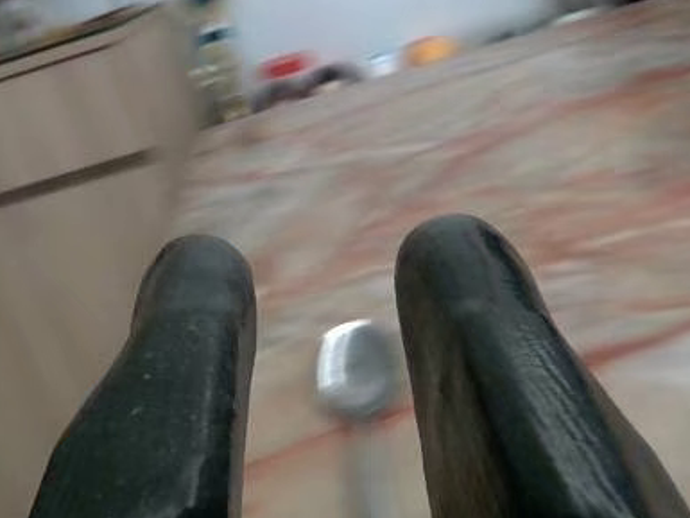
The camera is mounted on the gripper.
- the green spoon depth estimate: can't see any green spoon
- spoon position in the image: <355, 388>
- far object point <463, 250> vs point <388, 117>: point <388, 117>
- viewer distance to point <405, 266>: 10cm
